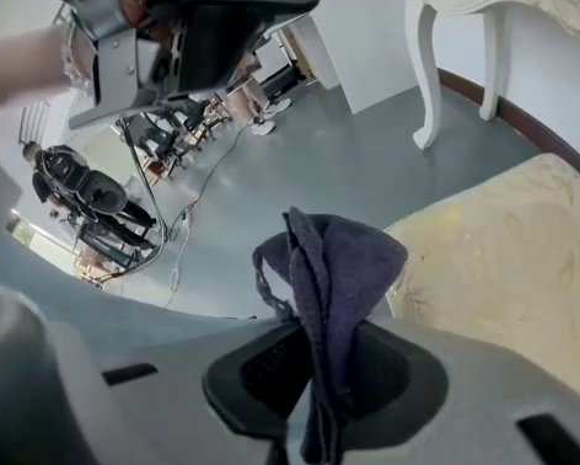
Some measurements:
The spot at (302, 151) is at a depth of 104.7 cm.
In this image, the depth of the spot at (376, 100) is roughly 85.9 cm.
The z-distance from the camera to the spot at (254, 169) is 126.4 cm.
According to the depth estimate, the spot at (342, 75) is 76.4 cm from the camera.
